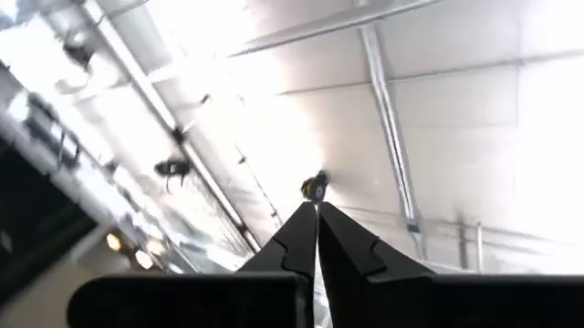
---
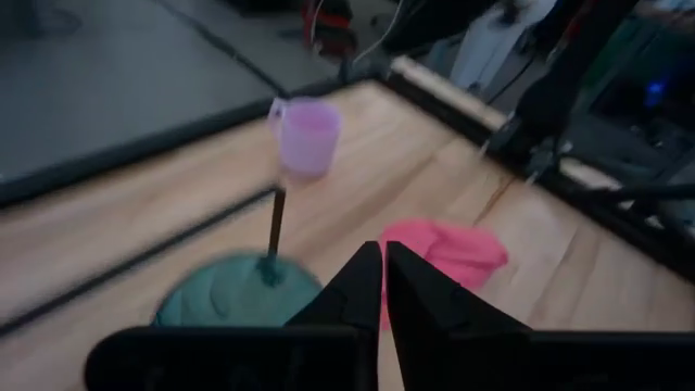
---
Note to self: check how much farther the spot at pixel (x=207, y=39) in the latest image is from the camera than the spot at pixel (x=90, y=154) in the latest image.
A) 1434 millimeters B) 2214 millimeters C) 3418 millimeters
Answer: B
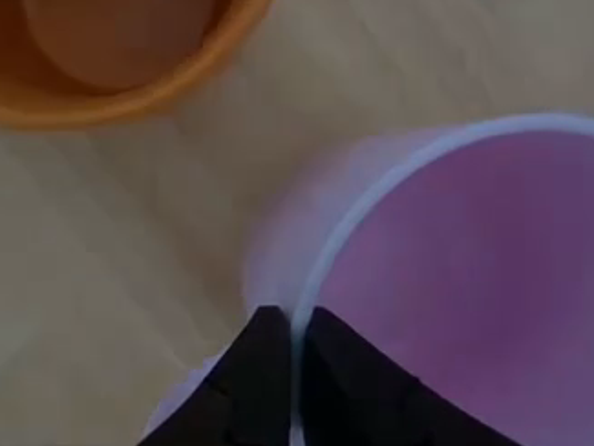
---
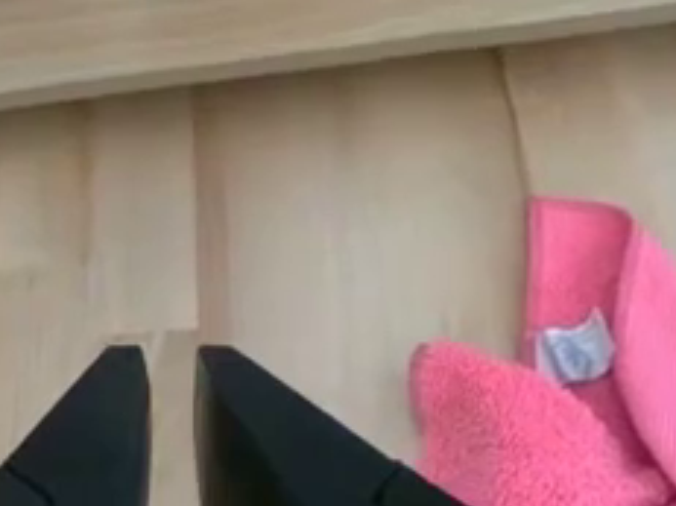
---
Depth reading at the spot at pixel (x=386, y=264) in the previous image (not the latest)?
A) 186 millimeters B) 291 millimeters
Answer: A
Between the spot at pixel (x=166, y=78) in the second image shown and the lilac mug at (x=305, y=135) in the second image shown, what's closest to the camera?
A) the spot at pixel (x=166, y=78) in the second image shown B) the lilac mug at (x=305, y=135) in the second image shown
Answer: B
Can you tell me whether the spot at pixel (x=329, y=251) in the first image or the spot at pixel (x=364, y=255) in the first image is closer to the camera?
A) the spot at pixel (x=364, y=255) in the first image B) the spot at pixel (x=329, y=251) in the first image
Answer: A
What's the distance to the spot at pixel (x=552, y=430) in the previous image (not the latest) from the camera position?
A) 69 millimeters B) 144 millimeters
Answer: B
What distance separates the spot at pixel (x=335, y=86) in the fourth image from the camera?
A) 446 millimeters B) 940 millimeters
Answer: A
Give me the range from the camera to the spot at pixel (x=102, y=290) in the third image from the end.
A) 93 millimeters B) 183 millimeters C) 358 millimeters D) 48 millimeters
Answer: C
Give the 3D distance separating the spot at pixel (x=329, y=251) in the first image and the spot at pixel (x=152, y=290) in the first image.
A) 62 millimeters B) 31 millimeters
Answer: A
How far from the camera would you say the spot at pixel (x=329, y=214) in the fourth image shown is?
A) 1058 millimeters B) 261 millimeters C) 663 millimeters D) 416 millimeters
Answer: D
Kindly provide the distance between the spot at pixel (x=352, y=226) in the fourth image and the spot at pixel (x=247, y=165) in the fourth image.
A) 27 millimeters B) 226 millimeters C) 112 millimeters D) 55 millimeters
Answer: D
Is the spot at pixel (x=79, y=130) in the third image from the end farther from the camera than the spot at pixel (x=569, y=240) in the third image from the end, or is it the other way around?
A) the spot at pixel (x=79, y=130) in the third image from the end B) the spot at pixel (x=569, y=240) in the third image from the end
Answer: A
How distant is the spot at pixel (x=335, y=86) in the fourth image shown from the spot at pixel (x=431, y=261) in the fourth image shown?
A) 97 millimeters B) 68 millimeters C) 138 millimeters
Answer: A
